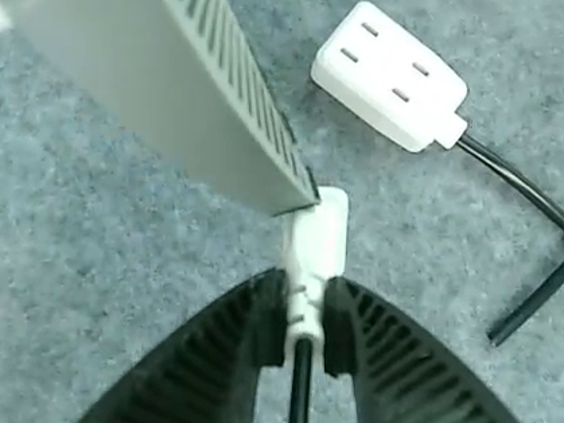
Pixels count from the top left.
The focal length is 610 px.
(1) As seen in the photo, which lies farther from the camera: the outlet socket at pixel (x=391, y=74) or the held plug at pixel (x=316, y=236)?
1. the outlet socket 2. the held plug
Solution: 1.
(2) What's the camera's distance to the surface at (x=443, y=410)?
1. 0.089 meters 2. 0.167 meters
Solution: 1.
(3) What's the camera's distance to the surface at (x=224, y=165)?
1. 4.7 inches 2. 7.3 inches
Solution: 1.
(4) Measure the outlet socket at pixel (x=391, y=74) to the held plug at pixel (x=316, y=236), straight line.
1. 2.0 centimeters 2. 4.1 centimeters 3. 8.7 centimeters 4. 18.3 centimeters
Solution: 3.
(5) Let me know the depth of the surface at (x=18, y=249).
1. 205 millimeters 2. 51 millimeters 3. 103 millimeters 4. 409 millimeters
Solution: 1.
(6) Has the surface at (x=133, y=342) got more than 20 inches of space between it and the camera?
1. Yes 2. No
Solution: 2.
